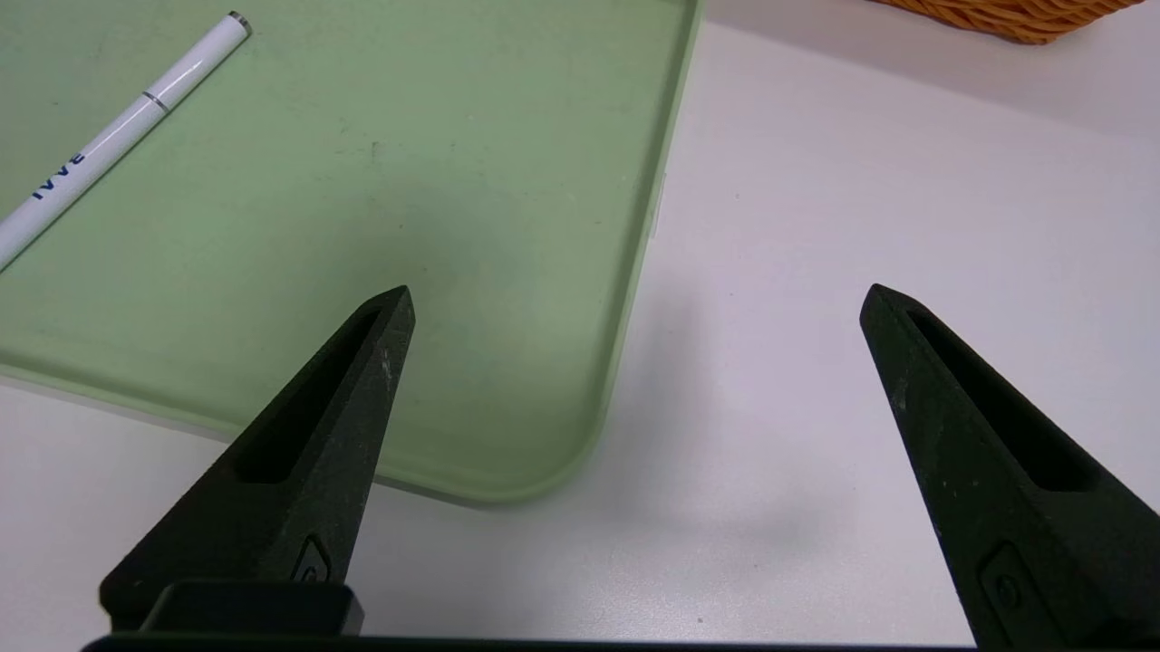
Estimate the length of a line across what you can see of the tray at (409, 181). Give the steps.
Real size ≈ 21.4 cm
Opposite edges: (18, 251), (644, 251)
Size in the image = 644 - 18 = 626 px
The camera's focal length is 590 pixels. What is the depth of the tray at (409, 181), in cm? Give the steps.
Distance from the camera = focal length · real size / size in the image = 590 · 21.4 / 626 = 20.2 cm
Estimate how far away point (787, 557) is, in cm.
19.7
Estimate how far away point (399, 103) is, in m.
0.23
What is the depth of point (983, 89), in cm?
27.1
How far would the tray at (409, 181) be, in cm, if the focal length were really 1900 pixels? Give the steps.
Distance from the camera = focal length · real size / size in the image = 1900 · 21.4 / 626 = 65.0 cm
